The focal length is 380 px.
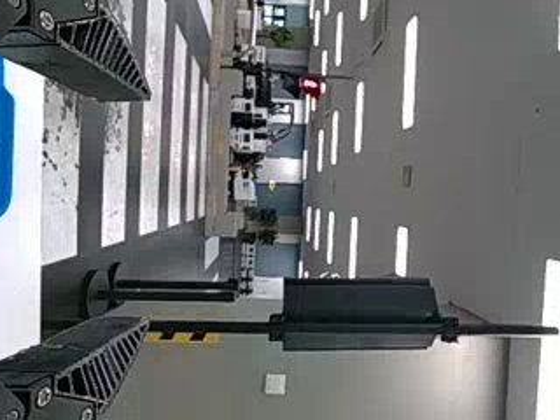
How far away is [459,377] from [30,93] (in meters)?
2.627

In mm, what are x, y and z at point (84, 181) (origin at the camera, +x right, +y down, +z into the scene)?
(-1114, -166, 2178)

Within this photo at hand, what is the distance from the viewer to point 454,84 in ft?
10.668

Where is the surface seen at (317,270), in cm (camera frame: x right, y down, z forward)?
(87.5, 140.0, 879.6)

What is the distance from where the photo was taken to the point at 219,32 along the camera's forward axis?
6229 mm

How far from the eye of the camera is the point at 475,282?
9.378 feet

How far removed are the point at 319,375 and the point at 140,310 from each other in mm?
1204

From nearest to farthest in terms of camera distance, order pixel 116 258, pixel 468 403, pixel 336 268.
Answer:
pixel 468 403, pixel 116 258, pixel 336 268

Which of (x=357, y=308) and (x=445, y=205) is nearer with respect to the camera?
(x=357, y=308)

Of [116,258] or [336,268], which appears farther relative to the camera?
[336,268]

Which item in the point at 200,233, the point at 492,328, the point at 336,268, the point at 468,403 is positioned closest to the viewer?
the point at 492,328

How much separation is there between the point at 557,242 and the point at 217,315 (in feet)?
6.666

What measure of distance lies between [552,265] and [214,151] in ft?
17.414

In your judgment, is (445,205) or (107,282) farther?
(445,205)

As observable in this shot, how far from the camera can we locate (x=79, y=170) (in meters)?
2.115

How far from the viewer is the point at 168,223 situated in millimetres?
3970

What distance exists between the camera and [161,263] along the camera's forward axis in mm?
3778

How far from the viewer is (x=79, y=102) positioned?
2083mm

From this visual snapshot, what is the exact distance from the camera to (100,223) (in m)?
2.398

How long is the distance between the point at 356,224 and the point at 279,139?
450.4cm

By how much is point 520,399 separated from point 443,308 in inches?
35.82

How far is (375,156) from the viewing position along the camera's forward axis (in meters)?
5.495

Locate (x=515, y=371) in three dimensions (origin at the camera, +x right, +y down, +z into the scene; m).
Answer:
(1.481, 1.020, 2.338)
